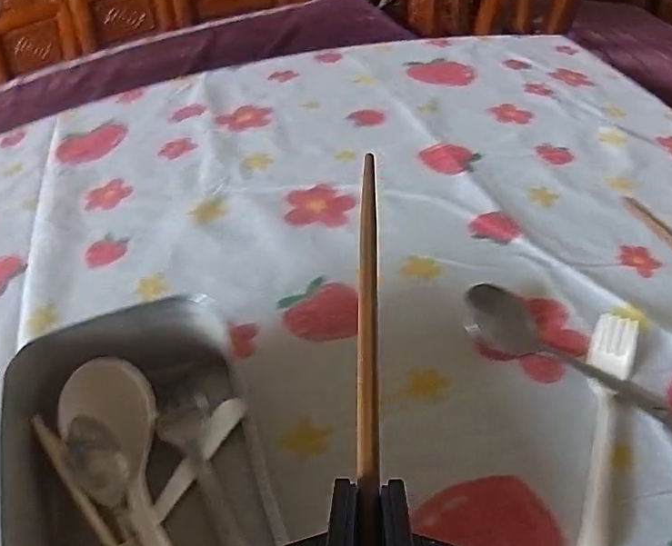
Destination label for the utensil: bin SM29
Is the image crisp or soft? Somewhat soft and blurry
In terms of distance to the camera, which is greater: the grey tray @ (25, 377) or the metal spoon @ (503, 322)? The metal spoon
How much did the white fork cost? Can't tell from the photo
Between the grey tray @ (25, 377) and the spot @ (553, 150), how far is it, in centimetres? 45.0 centimeters
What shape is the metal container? It looks rectangular with rounded corners.
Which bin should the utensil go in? The utensil should go in bin SM29.
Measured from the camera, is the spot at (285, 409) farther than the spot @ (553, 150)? No
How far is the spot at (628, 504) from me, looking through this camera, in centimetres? 23.5 centimeters
